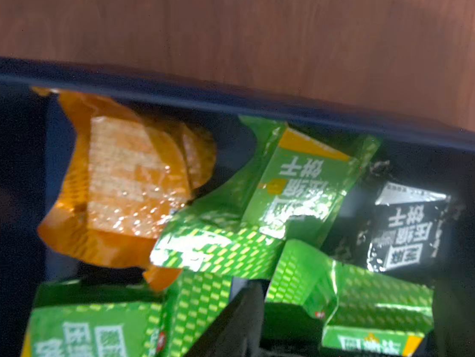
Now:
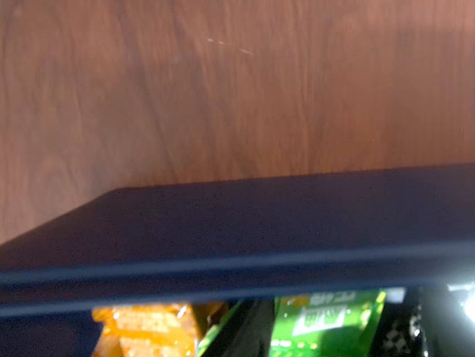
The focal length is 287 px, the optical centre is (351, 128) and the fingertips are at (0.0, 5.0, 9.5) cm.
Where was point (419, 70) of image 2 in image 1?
[401, 35]
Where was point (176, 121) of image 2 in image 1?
[186, 16]
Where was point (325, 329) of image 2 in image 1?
[291, 219]
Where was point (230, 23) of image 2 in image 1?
out of view
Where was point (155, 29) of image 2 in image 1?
out of view
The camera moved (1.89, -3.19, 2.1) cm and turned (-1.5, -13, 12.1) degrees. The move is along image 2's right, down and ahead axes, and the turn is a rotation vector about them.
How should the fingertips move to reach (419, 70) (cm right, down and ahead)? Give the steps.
Match in image 1: (401, 35)
Lens distortion: small
Without the rotation = (401, 35) rotated by (1.5, 13, -12.1) degrees = (449, 4)
Shift in y = 4 - 70 = -66 px
Pixels from centre = 4 - 128 = -124 px
Depth = (focal length * move down - pixels from centre * move ahead) / shift = (287 * (-3.19) - (-124) * 2.1) / (-66) = (-915.53 - (-260.4)) / (-66) = -655.13 / (-66) = 9.9 cm
Right of the camera = (x - centre x) * depth / focal length = (419 - 351) * 9.9 / 287 = 2.3 cm
Down from the camera = (y - centre y) * depth / focal length = (70 - 128) * 9.9 / 287 = -2.0 cm
From the fingertips = (right, down, depth) - fingertips = (2.3, -2.0, 9.9) - (0.0, 5.0, 9.5) = (2.3, -7.0, 0.4) cm
Between the fingers? no
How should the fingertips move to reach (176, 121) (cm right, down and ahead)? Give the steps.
Match in image 1: (186, 16)
Lens distortion: small
Without the rotation = (186, 16) rotated by (1.5, 13, -12.1) degrees = (245, 47)
Shift in y = 47 - 121 = -74 px
Pixels from centre = 47 - 128 = -81 px
Depth = (focal length * move down - pixels from centre * move ahead) / shift = (287 * (-3.19) - (-81) * 2.1) / (-74) = (-915.53 - (-170.1)) / (-74) = -745.43 / (-74) = 10.1 cm
Right of the camera = (x - centre x) * depth / focal length = (176 - 351) * 10.1 / 287 = -6.2 cm
Down from the camera = (y - centre y) * depth / focal length = (121 - 128) * 10.1 / 287 = -0.2 cm
From the fingertips = (right, down, depth) - fingertips = (-6.2, -0.2, 10.1) - (0.0, 5.0, 9.5) = (-6.2, -5.2, 0.6) cm
Between the fingers? no
